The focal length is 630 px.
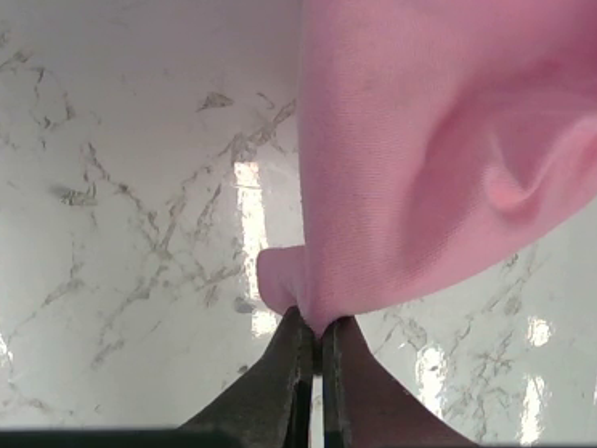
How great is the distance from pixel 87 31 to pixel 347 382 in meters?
0.17

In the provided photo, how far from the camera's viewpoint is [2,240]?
23.2 cm

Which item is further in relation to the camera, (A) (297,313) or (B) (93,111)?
(B) (93,111)

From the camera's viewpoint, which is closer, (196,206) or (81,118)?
(81,118)

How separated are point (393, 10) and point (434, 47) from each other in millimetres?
26

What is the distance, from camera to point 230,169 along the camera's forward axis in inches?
10.21

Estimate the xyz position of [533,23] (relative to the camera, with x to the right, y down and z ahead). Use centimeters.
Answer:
(10.7, -9.1, 28.3)

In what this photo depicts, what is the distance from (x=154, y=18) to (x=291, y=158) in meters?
0.08

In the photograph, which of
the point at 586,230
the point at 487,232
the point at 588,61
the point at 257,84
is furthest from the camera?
the point at 586,230

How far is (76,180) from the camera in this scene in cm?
23.6

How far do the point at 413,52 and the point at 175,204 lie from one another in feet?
0.36

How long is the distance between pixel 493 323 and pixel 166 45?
0.24 m

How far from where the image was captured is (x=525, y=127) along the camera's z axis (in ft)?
0.78

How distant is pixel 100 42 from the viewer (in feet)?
0.73

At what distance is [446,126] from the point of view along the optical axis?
0.24 m

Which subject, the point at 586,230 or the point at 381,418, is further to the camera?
the point at 586,230

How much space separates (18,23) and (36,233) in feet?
0.24

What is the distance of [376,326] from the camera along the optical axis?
31.8 cm

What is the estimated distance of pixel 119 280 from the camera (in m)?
0.26

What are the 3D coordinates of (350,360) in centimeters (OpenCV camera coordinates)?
(0.9, 2.3, 10.5)

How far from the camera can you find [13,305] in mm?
242

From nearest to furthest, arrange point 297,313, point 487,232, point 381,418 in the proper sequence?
point 381,418 < point 297,313 < point 487,232

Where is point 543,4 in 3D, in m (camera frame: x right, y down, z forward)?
(0.111, -0.100, 0.282)
